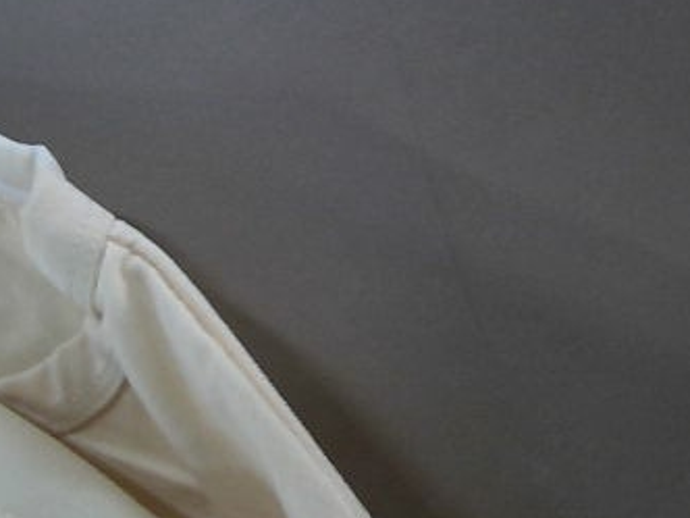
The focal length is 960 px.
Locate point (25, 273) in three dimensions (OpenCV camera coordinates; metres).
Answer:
(-0.080, 0.004, 0.242)

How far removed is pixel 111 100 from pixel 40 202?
3.2cm

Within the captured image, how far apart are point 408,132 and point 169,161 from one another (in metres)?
0.062

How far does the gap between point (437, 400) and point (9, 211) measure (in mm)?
117

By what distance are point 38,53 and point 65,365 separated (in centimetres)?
8.4

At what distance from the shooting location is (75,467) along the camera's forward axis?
0.725ft

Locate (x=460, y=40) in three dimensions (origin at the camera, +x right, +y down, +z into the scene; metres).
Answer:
(0.027, -0.051, 0.222)

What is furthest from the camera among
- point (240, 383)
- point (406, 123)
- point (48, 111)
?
point (48, 111)

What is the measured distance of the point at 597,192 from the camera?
0.212 meters

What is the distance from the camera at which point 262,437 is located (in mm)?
202

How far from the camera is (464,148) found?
0.221 m

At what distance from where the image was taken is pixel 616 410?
20.8 cm

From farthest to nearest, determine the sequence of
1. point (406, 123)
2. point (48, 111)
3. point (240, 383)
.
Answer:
point (48, 111)
point (406, 123)
point (240, 383)

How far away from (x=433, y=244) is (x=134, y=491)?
91 mm

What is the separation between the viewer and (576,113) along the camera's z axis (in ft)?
0.702

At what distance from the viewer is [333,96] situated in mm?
231

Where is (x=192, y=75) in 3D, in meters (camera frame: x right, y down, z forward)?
(-0.038, -0.046, 0.242)

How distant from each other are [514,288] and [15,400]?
4.86 inches

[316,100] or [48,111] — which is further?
[48,111]

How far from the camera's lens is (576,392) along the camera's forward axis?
0.211 meters

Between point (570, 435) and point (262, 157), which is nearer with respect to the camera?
point (570, 435)

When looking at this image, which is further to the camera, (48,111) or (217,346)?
(48,111)

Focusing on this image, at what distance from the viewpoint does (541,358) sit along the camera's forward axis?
213 millimetres
